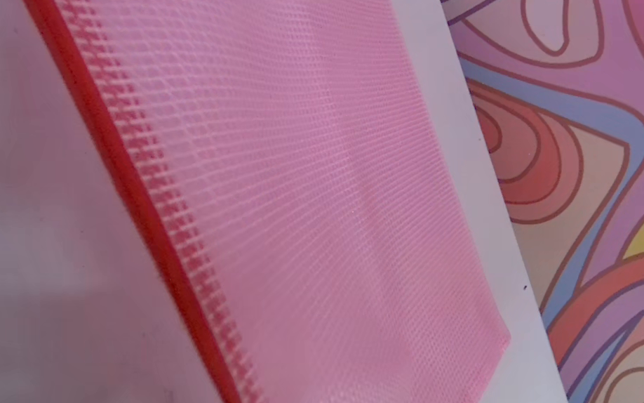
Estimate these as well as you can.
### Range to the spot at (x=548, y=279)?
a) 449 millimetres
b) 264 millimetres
a) 449 millimetres

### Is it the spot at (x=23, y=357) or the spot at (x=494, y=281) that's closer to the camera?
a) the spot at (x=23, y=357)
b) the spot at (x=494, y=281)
a) the spot at (x=23, y=357)

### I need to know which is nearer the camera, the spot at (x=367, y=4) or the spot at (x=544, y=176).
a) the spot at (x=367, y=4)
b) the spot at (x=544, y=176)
a) the spot at (x=367, y=4)

